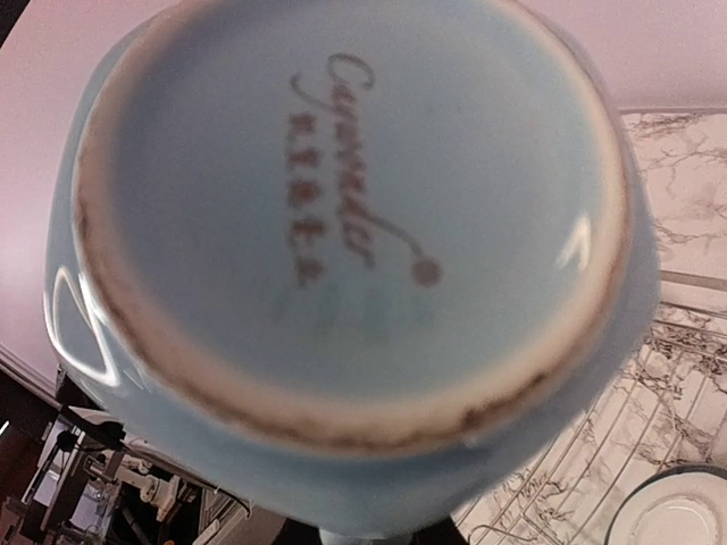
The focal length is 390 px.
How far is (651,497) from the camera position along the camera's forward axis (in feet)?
0.690

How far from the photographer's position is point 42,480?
236.9 centimetres

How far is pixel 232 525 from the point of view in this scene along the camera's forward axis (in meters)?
0.729

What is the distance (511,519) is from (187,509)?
3.989 ft

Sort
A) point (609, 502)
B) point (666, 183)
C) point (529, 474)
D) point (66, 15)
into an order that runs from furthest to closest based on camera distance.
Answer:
point (66, 15)
point (666, 183)
point (529, 474)
point (609, 502)

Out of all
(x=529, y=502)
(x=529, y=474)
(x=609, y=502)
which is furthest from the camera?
(x=529, y=474)

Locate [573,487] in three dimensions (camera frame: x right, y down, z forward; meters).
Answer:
(0.196, 0.195, 0.275)

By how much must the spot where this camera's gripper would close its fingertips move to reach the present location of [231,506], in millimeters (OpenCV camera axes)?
(-294, 512, 690)

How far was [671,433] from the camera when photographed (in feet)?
0.747

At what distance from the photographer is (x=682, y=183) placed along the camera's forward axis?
335mm

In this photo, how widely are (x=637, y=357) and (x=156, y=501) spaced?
56.87 inches

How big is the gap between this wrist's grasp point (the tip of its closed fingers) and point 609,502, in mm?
294

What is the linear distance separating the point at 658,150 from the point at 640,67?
0.421 feet

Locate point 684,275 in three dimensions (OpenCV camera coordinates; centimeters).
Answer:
(32.5, 0.5, 29.0)

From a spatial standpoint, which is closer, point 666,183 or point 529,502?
point 529,502

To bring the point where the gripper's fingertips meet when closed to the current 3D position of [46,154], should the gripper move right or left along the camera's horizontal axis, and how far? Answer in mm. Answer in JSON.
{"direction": "left", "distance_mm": 522}

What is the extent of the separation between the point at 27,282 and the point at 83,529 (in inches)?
120.56

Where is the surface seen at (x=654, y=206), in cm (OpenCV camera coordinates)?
(35.1, -7.4, 36.0)

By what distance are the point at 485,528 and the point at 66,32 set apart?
3.007ft

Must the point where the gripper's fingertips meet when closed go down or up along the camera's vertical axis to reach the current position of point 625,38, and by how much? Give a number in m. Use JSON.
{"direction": "up", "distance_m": 0.364}

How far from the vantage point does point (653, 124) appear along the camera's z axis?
0.412m

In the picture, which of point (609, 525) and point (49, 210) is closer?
point (609, 525)

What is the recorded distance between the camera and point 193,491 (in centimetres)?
112.3

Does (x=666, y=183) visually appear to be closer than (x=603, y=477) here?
No

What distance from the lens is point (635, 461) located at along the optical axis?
0.793 feet

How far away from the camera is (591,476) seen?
0.268 meters

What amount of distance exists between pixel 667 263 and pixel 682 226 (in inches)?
1.92
